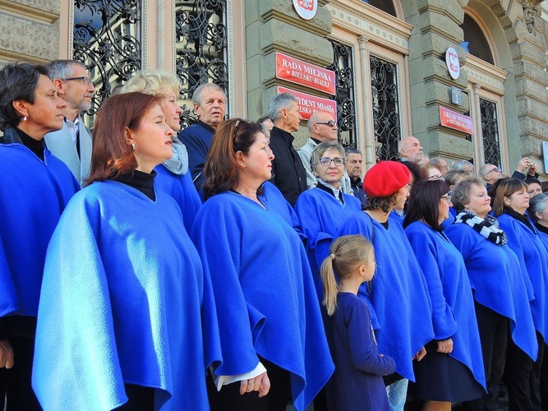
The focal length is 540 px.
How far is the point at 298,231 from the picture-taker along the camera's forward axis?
3.33 m

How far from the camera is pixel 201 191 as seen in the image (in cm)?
296

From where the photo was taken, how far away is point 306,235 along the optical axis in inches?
131

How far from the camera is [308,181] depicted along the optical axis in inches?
176

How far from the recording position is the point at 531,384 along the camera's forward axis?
407cm

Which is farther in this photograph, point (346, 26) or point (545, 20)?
point (545, 20)

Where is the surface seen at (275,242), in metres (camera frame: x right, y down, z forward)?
(0.01, 0.16, 2.37)

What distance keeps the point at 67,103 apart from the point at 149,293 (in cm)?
169

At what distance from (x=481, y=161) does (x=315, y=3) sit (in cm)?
531

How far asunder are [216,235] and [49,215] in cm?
67

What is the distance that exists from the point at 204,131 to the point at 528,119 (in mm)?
9223

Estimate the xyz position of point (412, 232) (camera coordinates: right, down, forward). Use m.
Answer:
(0.94, 0.18, 3.66)

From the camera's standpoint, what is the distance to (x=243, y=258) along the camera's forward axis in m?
2.32

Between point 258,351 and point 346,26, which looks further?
point 346,26

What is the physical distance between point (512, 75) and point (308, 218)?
9.43 m

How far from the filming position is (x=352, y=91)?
25.9 feet

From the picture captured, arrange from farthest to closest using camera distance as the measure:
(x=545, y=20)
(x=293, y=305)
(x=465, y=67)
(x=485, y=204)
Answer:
(x=545, y=20)
(x=465, y=67)
(x=485, y=204)
(x=293, y=305)

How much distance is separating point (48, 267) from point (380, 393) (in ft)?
5.90

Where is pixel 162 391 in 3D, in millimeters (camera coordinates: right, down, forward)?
(-364, 607, 1767)

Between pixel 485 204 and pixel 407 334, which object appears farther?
pixel 485 204

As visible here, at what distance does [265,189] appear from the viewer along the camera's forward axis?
2.95 meters

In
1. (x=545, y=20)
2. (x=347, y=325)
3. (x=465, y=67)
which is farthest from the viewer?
(x=545, y=20)

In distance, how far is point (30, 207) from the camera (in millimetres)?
2107
